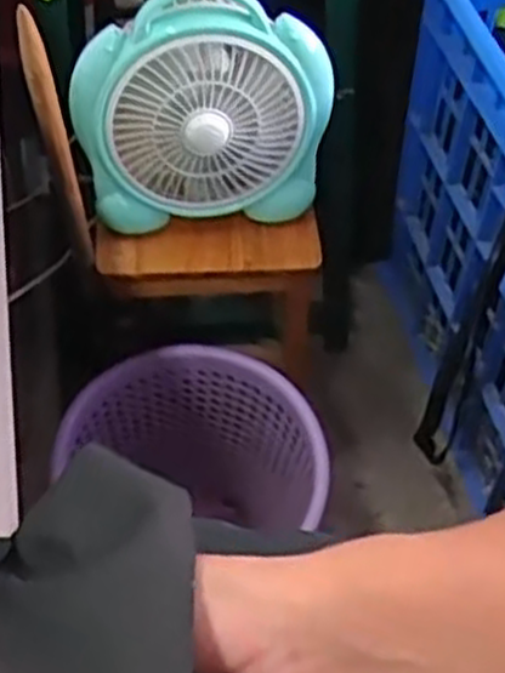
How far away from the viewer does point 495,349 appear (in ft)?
3.391

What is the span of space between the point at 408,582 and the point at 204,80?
613mm

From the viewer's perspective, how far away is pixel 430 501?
125.2 centimetres

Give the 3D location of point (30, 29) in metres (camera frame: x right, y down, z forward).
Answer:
(-0.169, -0.234, 0.717)

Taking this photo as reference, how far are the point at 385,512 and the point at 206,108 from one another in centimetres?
60.5

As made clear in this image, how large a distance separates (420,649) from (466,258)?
78.4 centimetres

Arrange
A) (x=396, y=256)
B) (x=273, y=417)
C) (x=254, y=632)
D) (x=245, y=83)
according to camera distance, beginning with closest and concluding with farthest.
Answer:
1. (x=254, y=632)
2. (x=245, y=83)
3. (x=273, y=417)
4. (x=396, y=256)

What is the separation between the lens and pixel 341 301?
4.704 feet

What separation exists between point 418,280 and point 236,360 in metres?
0.291

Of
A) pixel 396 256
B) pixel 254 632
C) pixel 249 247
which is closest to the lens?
pixel 254 632

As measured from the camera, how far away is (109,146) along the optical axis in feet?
2.915

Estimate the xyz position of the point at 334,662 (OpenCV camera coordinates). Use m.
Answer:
(0.025, 0.099, 0.309)

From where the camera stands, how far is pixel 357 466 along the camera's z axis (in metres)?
1.266

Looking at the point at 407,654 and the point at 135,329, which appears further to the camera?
the point at 135,329

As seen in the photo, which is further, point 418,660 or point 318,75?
point 318,75

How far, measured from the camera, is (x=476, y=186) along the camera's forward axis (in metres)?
1.007

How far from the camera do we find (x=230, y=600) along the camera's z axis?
0.303 metres

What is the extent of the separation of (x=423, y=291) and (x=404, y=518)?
28.4cm

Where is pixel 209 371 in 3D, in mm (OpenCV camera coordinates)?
(-47, 37, 1063)

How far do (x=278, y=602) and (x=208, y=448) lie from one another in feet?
2.808

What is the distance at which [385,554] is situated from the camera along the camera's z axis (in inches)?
13.15

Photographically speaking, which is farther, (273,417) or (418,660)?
(273,417)

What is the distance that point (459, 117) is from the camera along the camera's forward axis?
3.283 feet
